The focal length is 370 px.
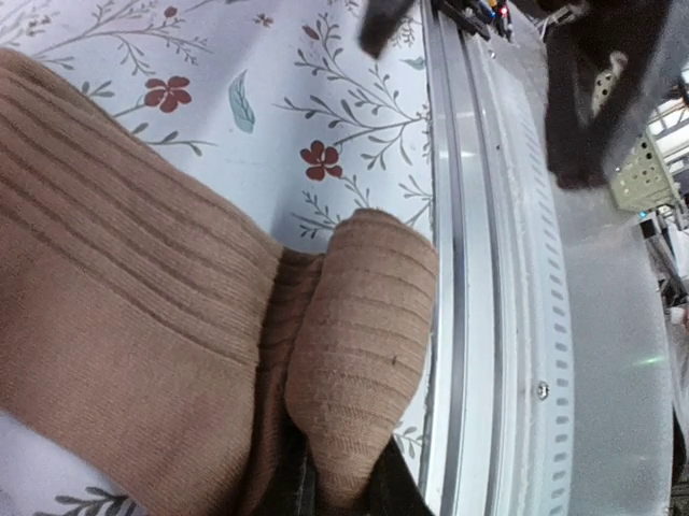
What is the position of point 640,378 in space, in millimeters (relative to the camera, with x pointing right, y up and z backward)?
(308, -130, -277)

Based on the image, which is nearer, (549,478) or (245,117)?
(245,117)

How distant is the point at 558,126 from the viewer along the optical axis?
7.5 cm

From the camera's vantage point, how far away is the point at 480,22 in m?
0.297

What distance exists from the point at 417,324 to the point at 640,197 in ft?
1.483

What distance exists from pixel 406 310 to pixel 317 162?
0.072 metres

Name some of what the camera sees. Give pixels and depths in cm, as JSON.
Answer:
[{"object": "grey metal edge rail", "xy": [474, 323], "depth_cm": 15.4}]

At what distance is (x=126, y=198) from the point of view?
86 millimetres

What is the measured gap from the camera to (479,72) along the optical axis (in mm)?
251

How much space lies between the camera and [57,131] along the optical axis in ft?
0.259

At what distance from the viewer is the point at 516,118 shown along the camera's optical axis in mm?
259

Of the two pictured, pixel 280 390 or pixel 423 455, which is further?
pixel 423 455

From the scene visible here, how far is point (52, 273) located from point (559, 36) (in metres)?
0.162

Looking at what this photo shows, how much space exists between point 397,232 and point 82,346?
84 millimetres

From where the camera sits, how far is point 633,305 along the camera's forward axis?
31.1 centimetres

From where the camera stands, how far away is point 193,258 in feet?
0.297

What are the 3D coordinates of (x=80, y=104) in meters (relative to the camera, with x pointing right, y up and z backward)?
(-0.080, 0.045, -0.086)
